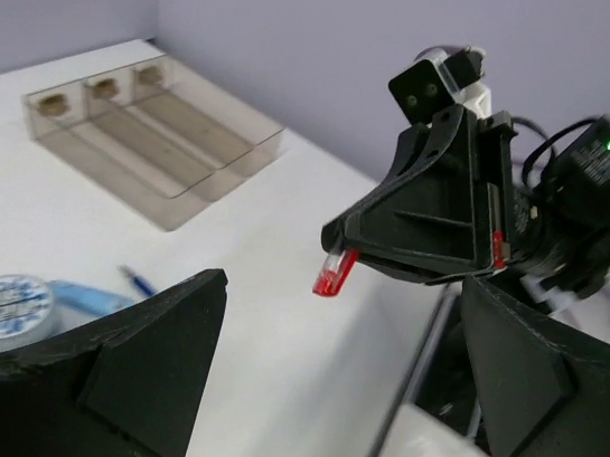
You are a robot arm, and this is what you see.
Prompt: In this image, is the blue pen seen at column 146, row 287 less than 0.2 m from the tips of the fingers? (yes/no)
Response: No

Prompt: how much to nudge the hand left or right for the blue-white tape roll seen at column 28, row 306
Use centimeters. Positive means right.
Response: -26.3

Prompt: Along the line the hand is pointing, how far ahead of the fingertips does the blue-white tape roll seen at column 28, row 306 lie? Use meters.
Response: 0.095

